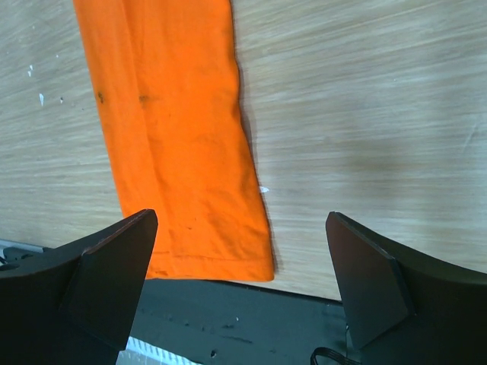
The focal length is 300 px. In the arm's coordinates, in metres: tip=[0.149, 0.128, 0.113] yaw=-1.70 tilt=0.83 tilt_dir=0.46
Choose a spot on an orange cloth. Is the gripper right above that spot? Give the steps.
Orange cloth: at (161, 55)
Spot straight below the gripper: (309, 181)
Error right in the image ≈ -0.145 m
Error up in the image ≈ 0.107 m
Image right, in the arm's axes = (cos(yaw), sin(yaw)) = (cos(-1.70), sin(-1.70)) = (-0.129, -0.992)
Image up, in the arm's axes = (-sin(yaw), cos(yaw)) = (0.992, -0.129)
Move = error right × image right + error up × image up = -0.145 × (-0.129, -0.992) + 0.107 × (0.992, -0.129) = (0.125, 0.130) m
New position = tip + move = (0.149, 0.128) + (0.125, 0.130) = (0.274, 0.258) m
Distance to move = √(0.125² + 0.130²) = 0.180 m
Lined up (within 0.02 m)? 0.180 ≥ 0.02, so no
